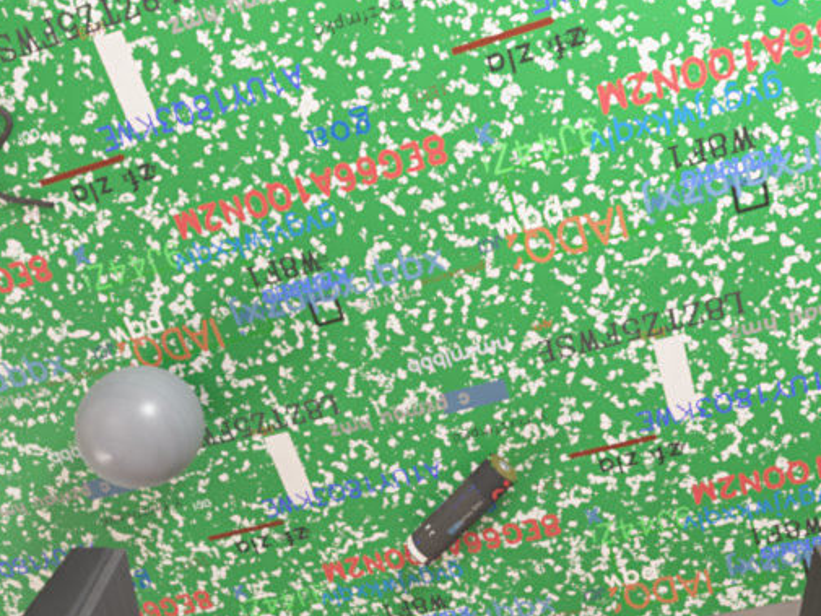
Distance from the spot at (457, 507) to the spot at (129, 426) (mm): 155 millimeters
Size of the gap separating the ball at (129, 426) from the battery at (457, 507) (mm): 111 millimeters
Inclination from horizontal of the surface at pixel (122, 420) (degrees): 34°
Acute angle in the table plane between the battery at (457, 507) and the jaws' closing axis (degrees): 50°
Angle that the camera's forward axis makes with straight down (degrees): 21°
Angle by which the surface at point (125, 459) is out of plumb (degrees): 81°
